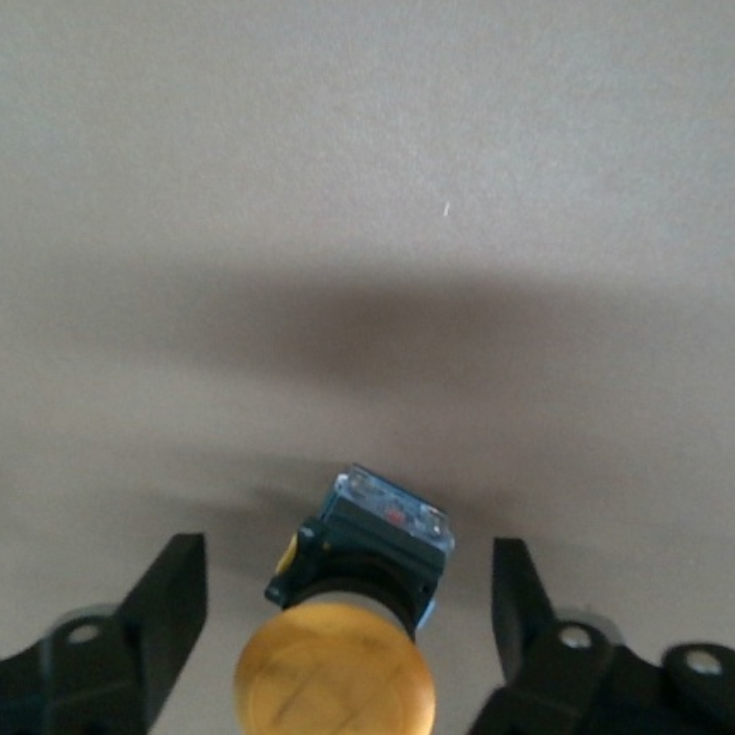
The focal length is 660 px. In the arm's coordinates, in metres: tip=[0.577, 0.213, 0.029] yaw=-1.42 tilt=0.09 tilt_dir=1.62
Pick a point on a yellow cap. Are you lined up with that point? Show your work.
Yellow cap: pixel (327, 667)
Spot straight below the gripper: (353, 568)
Error right in the image ≈ 0.002 m
Error up in the image ≈ 0.005 m (measured in the arm's xy plane; from this camera angle, the point appears below the landing spot)
Image right, in the arm's axes = (cos(yaw), sin(yaw)) = (cos(-1.42), sin(-1.42)) = (0.150, -0.989)
Image up, in the arm's axes = (-sin(yaw), cos(yaw)) = (0.989, 0.150)
Move = error right × image right + error up × image up = 0.002 × (0.150, -0.989) + 0.005 × (0.989, 0.150) = (0.005, -0.001) m
New position = tip + move = (0.577, 0.213) + (0.005, -0.001) = (0.582, 0.212) m
Length of the move = √(0.005² + (-0.001)²) = 0.005 m
Lined up (within 0.02 m)? 0.005 < 0.02, so yes
